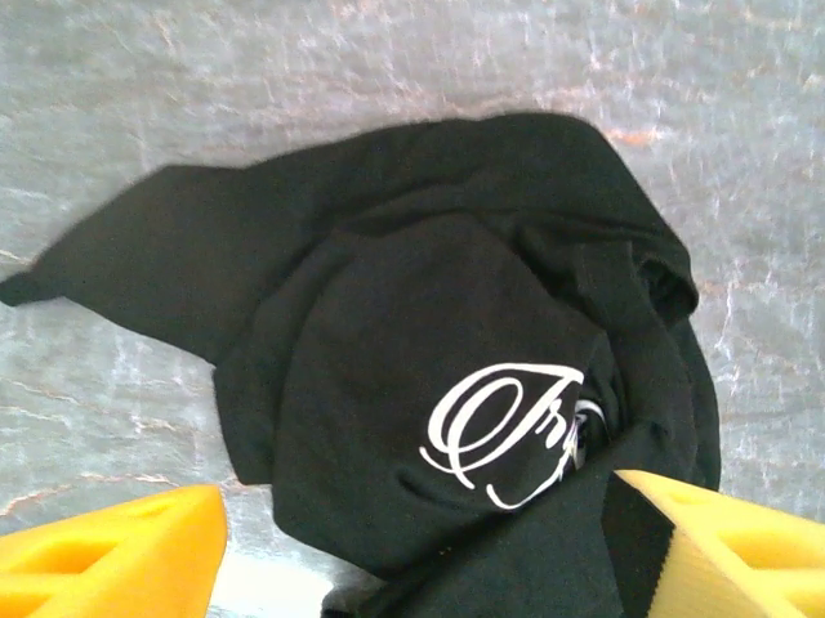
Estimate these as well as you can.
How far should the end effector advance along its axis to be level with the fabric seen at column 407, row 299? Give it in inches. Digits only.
5.8

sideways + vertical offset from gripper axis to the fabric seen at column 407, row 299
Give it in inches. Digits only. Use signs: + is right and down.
[-0.1, 1.1]

